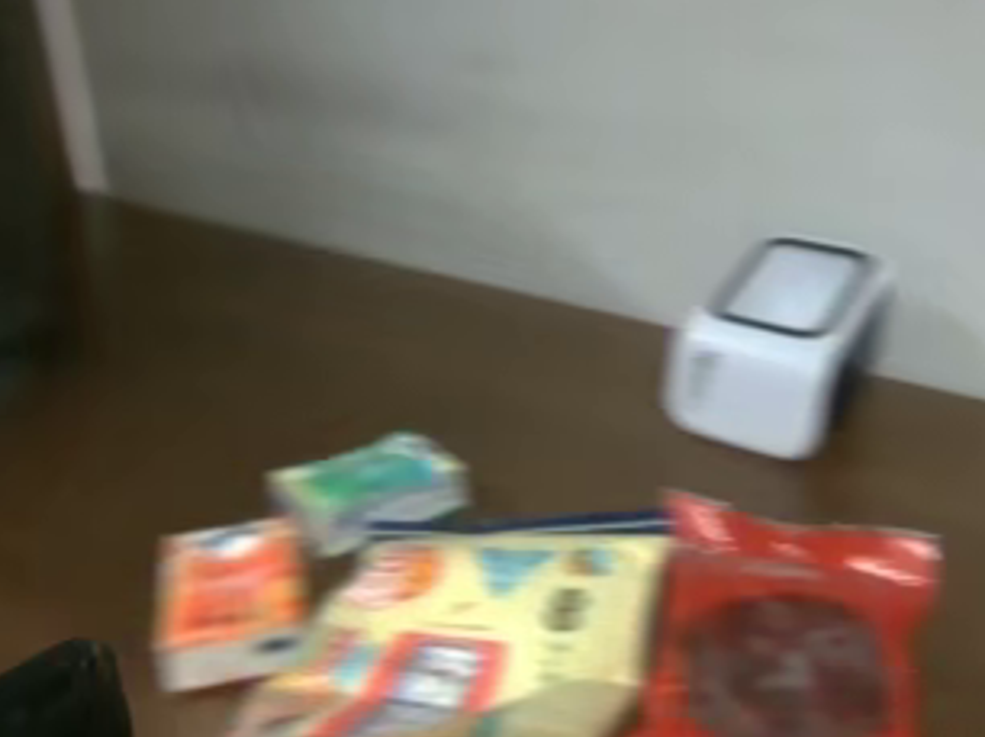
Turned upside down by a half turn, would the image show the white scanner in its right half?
no
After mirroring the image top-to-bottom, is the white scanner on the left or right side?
right
